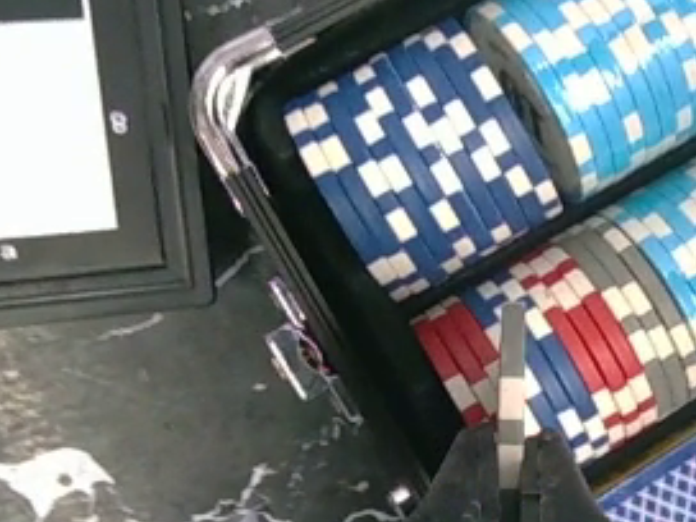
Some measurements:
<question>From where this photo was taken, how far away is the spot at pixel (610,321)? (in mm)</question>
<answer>165 millimeters</answer>
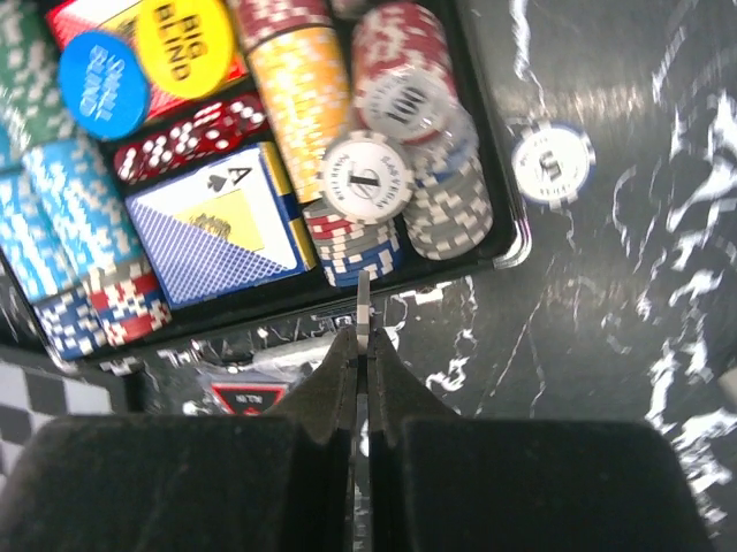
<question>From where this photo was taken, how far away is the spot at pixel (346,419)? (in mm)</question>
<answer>77 millimeters</answer>
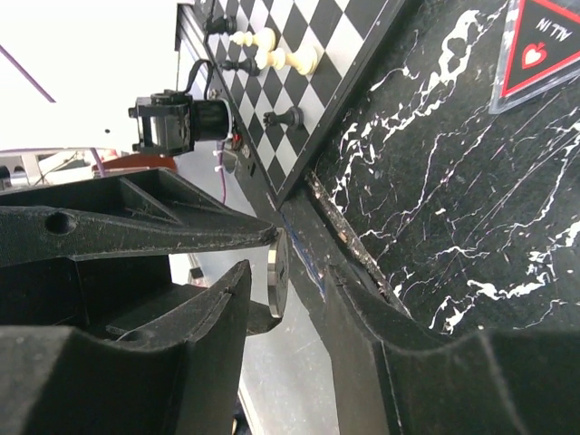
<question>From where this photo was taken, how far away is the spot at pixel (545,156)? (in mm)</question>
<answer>198 millimeters</answer>
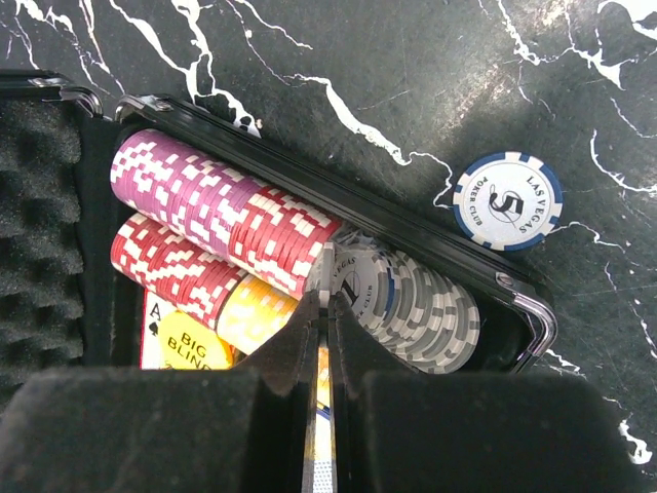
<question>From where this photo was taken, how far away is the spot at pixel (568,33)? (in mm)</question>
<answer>132 millimeters</answer>
